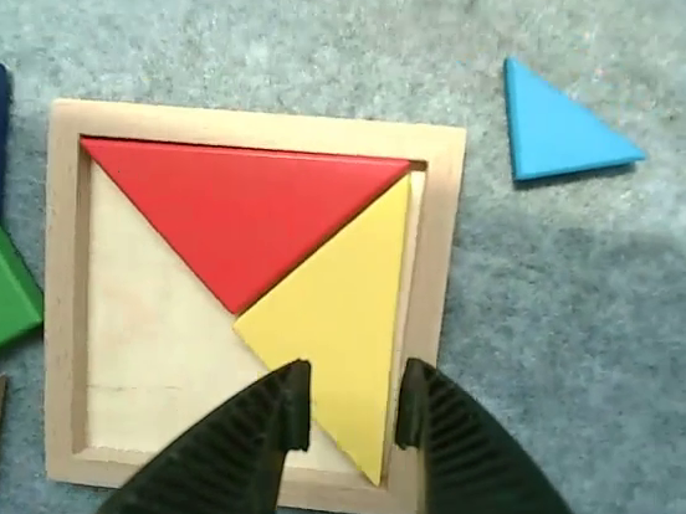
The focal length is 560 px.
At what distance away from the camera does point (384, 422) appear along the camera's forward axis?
170mm

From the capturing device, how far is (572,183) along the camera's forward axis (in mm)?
164

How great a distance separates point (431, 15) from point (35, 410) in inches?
7.05

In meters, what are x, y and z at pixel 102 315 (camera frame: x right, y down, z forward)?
(-0.076, 0.019, 0.179)

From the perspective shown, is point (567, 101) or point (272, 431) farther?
point (567, 101)

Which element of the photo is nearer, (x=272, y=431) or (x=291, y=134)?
(x=272, y=431)

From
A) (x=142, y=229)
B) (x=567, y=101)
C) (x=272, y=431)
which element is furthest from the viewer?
(x=142, y=229)

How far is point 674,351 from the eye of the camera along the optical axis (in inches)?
6.62

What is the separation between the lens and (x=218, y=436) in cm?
9.8

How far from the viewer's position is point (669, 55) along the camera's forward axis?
0.518 ft

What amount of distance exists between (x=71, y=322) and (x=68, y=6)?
9.5cm

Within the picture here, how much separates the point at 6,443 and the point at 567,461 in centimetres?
18.7

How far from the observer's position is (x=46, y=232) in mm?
172

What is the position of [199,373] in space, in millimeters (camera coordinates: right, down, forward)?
(-46, 37, 180)

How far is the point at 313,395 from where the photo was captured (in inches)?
6.71

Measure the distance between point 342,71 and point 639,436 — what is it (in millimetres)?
144

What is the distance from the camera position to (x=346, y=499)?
17.6cm
